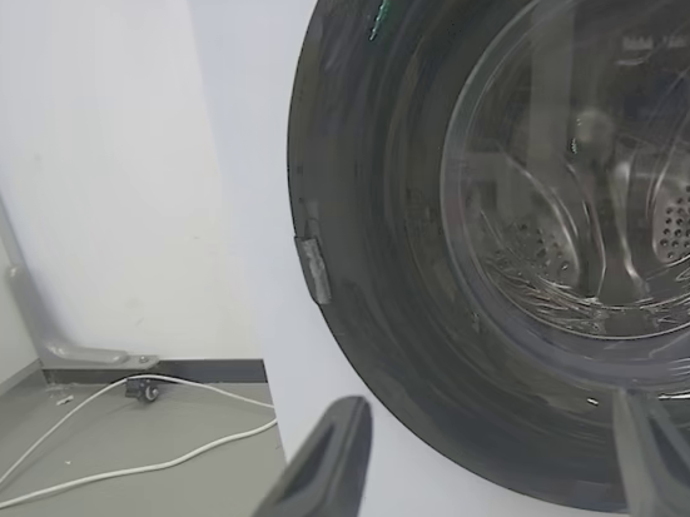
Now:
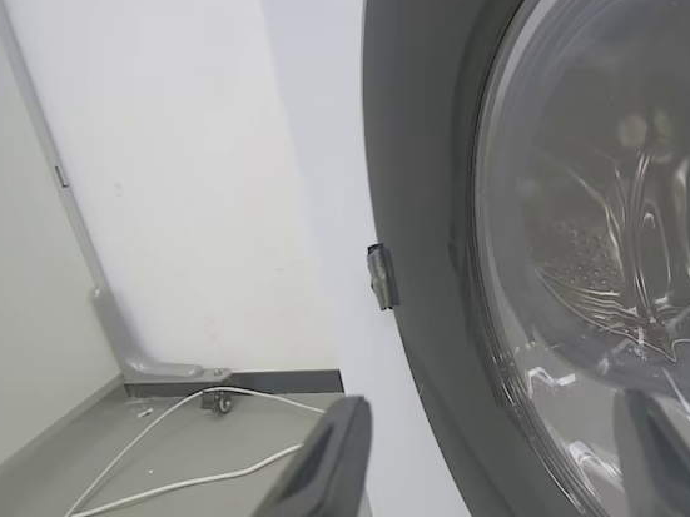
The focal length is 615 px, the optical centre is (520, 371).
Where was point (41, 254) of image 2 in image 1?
out of view
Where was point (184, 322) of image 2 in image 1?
[109, 305]
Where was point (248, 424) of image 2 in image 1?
[175, 414]
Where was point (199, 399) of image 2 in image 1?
[123, 387]
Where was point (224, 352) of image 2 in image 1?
[150, 338]
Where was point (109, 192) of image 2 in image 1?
[28, 165]
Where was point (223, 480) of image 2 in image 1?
[146, 472]
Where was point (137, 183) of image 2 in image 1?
[58, 157]
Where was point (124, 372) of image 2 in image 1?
[42, 357]
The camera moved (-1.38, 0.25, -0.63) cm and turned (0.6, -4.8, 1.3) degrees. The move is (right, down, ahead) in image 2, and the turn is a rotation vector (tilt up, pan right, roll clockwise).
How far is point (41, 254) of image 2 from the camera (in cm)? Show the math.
Same point in image 1: out of view, so can't triangulate
Estimated depth ~ 102.3 cm
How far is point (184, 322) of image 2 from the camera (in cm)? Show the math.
Same point in image 1: (109, 305)
Lens distortion: small
Corrected for the turn = (109, 305) rotated by (-0.6, 4.8, -1.3) degrees = (179, 323)
Disparity in x = 179 - 184 = -5 px, too small to triangulate
Estimated depth ~ 118.4 cm
